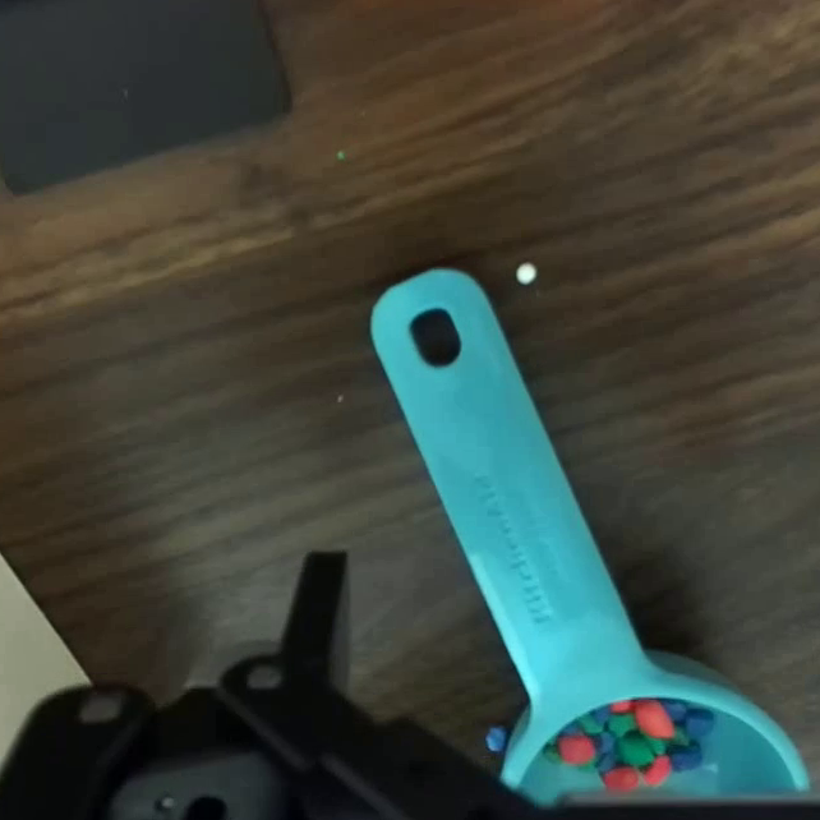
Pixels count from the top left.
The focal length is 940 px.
<question>Does a 5 centimeters opening suffice to grasp the teal handle at pixel [468, 404] across its width? Write 1 for yes and 0 for no.</question>
<answer>1</answer>
<question>longest dimension the teal handle at pixel [468, 404]
(in centimeters) No need to be exact.</question>
<answer>8 centimeters</answer>
<question>So how far away from us is the teal handle at pixel [468, 404] in this picture? (in centimeters) No need to be exact.</question>
<answer>17 centimeters</answer>
